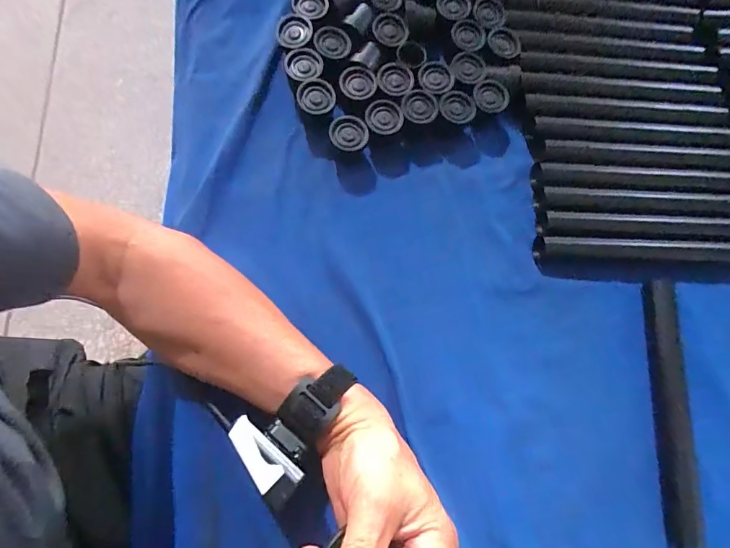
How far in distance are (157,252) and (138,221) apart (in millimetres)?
31

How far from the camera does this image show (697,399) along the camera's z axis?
0.388 metres

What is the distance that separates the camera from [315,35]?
0.386m

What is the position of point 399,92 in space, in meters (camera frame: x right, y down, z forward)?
(0.033, -0.176, 0.391)

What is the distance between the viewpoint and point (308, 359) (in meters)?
0.294

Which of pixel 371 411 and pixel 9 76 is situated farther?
pixel 9 76

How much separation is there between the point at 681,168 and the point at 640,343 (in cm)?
19.6

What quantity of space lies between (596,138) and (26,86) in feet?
4.486

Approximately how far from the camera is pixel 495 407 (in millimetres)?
367

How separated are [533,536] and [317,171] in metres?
0.374

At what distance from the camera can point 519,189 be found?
0.404m

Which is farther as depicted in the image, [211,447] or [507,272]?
[507,272]

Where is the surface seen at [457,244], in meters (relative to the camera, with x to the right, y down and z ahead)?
(0.090, -0.028, 0.391)

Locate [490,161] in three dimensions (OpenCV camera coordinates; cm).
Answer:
(12.7, -11.4, 40.7)

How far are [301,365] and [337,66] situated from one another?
11.22 inches

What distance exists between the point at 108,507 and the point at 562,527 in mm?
401

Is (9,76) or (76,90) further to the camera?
(76,90)

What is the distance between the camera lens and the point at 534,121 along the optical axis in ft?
1.338

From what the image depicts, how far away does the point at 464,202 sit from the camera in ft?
1.321

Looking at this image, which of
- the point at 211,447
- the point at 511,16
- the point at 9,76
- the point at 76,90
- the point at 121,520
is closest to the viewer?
the point at 211,447

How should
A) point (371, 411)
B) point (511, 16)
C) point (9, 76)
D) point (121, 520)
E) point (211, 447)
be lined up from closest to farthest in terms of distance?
point (371, 411), point (211, 447), point (121, 520), point (511, 16), point (9, 76)

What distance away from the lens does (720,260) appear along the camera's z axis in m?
0.398

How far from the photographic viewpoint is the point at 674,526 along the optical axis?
1.108 feet
